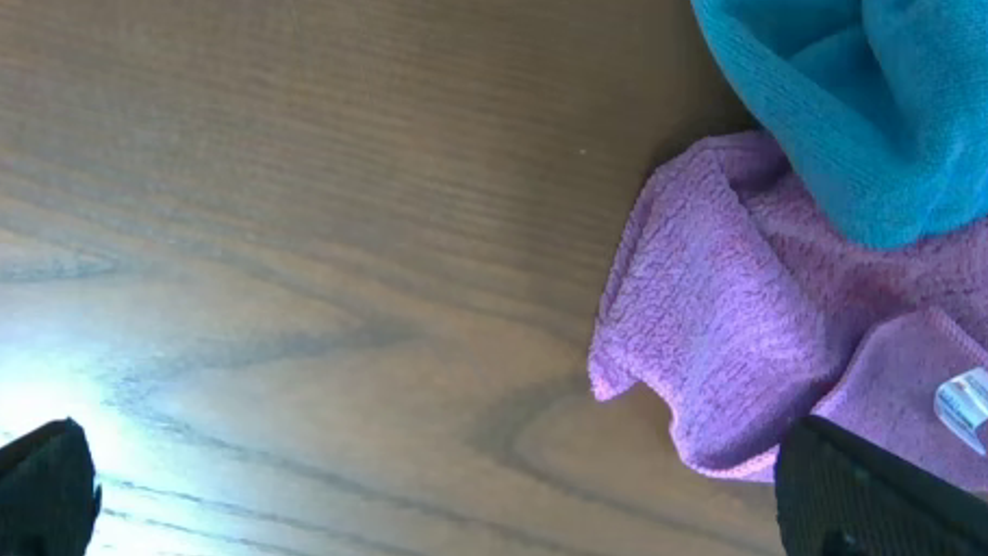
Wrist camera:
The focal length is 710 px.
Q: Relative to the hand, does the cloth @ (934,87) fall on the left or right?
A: right
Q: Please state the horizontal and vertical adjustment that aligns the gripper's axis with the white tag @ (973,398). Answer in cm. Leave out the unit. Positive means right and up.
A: (21.8, -11.1)
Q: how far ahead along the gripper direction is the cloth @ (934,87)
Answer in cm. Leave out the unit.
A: 15.9
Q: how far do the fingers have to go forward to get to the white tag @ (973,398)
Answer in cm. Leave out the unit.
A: 15.2
